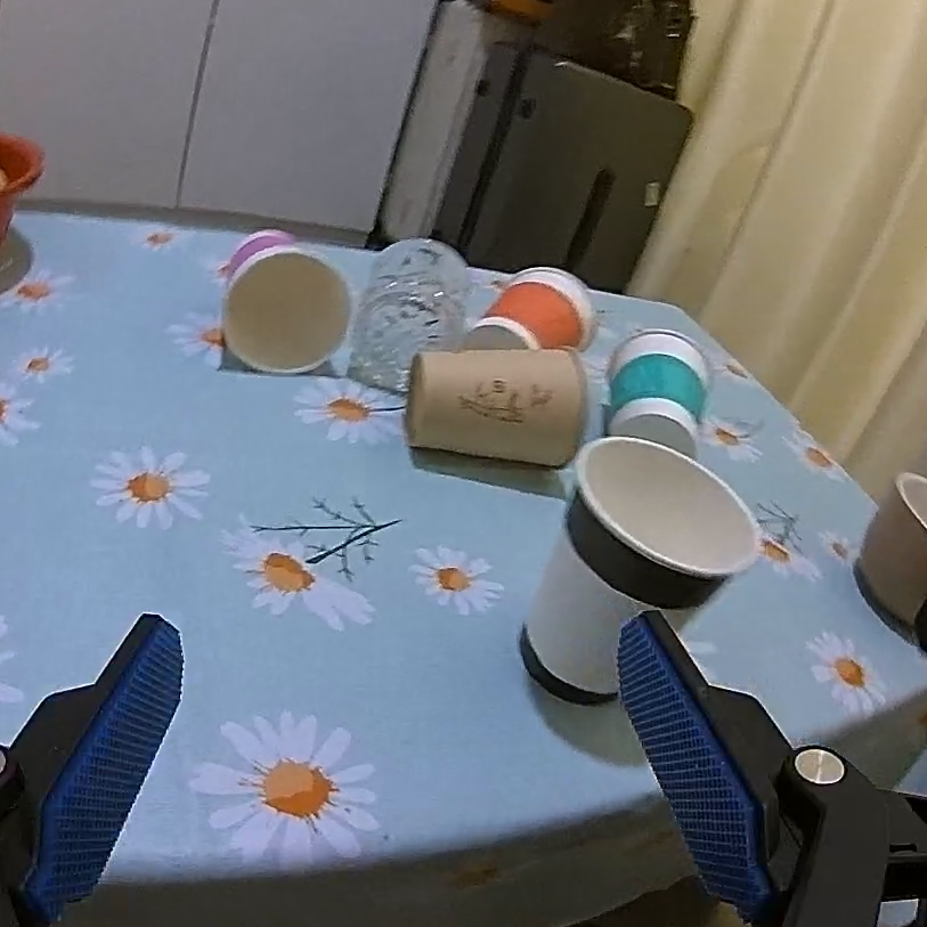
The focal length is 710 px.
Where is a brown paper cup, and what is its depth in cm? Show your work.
Pixel: (480, 403)
Edges: (407, 408), (590, 408)
Size in the image = 590 - 407 = 183 px
True size ≈ 9.6 cm
Distance = focal length * true size / size in the image = 710 * 9.6 / 183 = 37.2 cm
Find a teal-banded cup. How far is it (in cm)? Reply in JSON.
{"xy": [658, 372], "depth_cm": 41.9}
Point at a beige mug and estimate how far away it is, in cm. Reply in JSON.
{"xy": [924, 542], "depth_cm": 34.1}
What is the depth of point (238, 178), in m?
1.59
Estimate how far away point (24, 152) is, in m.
0.43
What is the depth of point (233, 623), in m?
0.26
